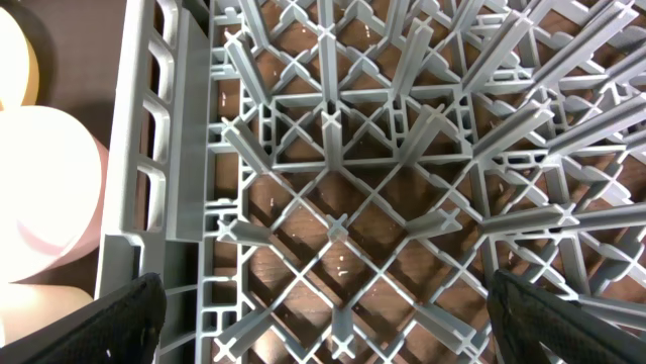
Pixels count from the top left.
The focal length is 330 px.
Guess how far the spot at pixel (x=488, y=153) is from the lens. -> 8.7 inches
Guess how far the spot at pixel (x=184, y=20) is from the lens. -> 9.0 inches
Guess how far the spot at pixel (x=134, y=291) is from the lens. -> 3.2 inches
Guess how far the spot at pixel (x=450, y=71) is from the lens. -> 9.8 inches
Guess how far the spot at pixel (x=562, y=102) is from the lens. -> 9.5 inches
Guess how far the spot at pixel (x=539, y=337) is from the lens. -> 3.0 inches
